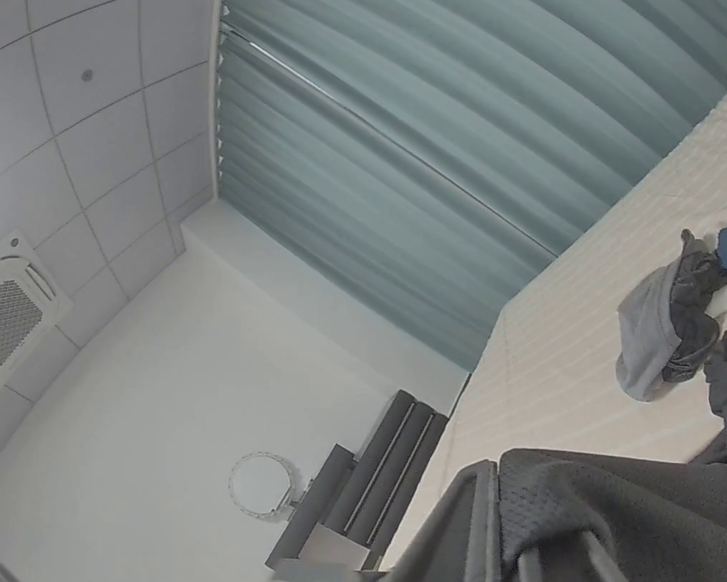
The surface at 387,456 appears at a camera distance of 2.8 m.
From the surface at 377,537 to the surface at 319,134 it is 2.7 m.
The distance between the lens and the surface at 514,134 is 1.5 m.
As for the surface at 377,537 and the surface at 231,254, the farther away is the surface at 231,254.
